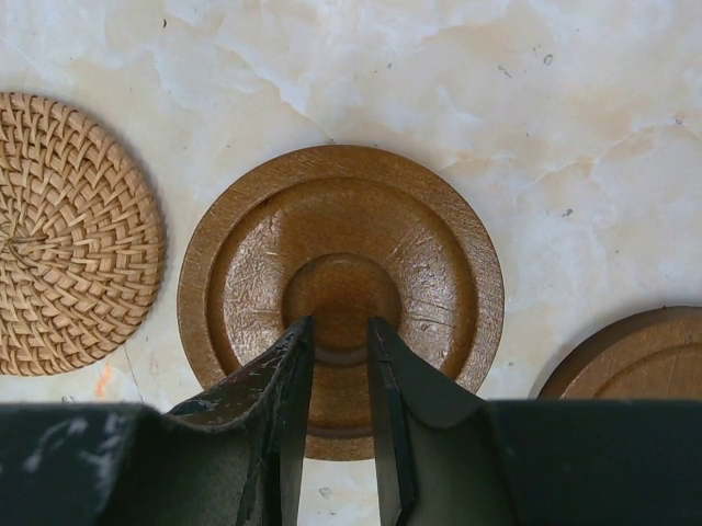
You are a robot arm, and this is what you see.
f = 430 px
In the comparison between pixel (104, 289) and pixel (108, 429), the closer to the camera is pixel (108, 429).
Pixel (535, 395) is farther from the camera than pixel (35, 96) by 22 mm.
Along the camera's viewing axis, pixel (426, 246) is 143 mm out.
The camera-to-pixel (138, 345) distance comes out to 156 mm.
